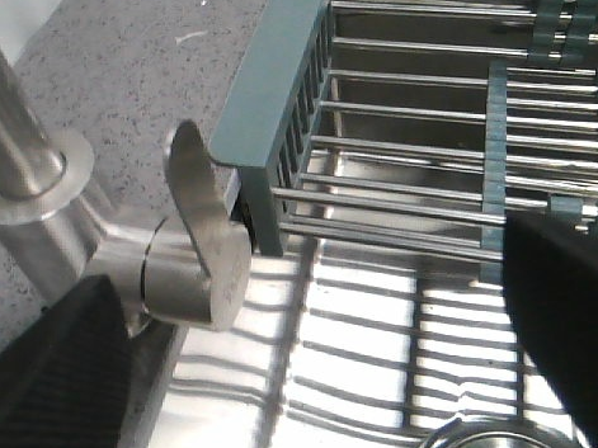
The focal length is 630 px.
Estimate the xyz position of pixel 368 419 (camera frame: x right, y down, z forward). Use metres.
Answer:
(0.041, 0.114, 0.383)

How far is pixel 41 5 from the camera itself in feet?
1.468

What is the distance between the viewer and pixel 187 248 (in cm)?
21.1

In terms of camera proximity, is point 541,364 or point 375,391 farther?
point 375,391

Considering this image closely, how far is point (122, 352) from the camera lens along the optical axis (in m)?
0.114

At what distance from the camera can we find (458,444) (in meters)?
0.372

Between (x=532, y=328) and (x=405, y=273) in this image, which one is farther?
(x=405, y=273)

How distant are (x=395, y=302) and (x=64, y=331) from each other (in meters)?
0.350

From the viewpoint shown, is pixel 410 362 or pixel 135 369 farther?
pixel 410 362

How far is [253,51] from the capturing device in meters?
0.344

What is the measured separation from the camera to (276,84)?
326 mm

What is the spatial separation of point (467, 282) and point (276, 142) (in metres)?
0.195

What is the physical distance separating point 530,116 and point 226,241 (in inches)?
11.04

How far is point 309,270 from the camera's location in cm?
43.3

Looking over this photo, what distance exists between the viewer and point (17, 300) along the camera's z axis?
0.279 meters

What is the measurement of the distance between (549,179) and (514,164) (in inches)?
0.96

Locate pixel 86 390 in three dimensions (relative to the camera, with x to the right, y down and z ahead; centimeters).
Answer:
(-3.3, 2.6, 9.8)

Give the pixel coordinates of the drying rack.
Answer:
(448, 111)
